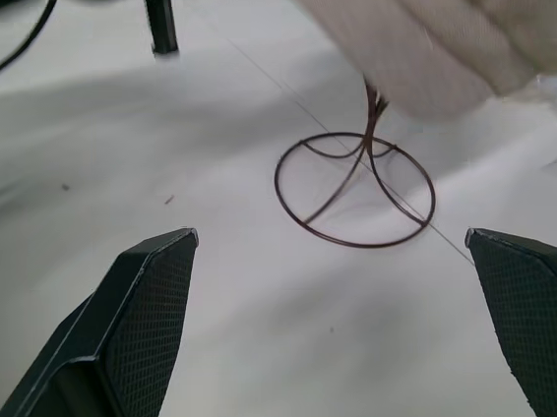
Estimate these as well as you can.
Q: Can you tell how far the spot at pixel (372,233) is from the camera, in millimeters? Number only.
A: 349
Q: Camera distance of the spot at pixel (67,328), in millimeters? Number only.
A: 61
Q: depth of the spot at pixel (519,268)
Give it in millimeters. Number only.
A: 81
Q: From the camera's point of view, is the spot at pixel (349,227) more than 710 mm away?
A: no
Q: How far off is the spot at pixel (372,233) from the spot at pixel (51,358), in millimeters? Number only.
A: 315
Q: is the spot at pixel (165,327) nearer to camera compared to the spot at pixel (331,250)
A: yes
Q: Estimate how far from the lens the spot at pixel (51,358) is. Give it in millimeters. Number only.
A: 56
